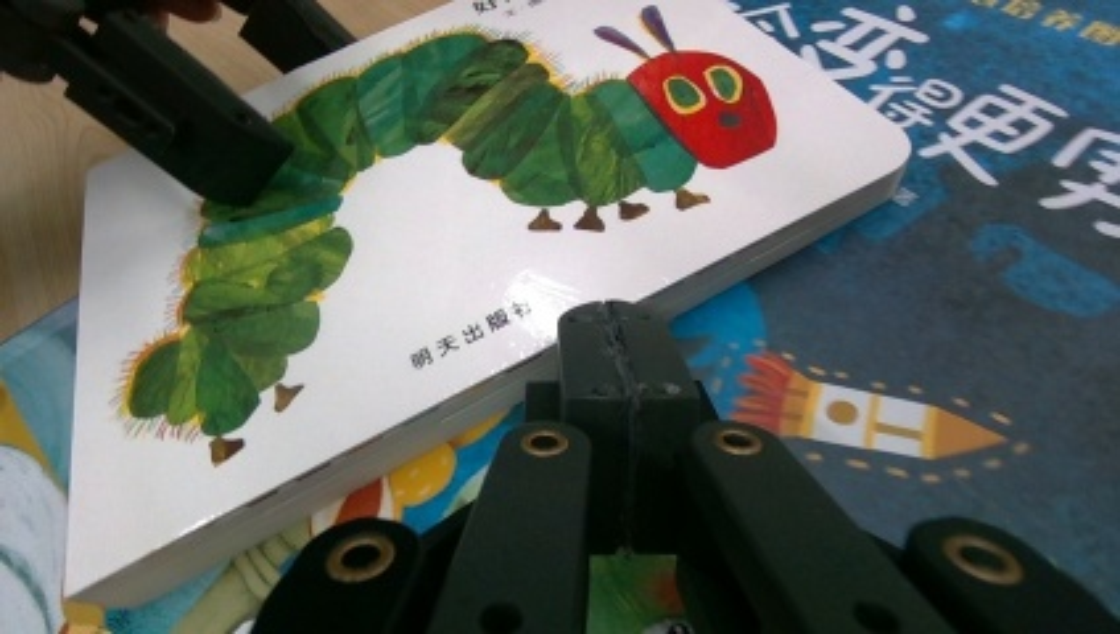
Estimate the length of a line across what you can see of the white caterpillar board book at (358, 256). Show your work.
Actual size ≈ 16.1 cm
Edges: (76, 409), (766, 37)
Size in pixels = √((766 - 76)² + (409 - 37)²) = 784 px
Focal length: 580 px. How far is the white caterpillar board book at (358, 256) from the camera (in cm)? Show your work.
Depth = focal length · actual size / size in pixels = 580 · 16.1 / 784 = 11.9 cm
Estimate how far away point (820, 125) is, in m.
0.11
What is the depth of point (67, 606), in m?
0.11
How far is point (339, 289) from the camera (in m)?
0.11
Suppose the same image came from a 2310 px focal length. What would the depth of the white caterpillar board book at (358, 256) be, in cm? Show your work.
Depth = focal length · actual size / size in pixels = 2310 · 16.1 / 784 = 47.4 cm
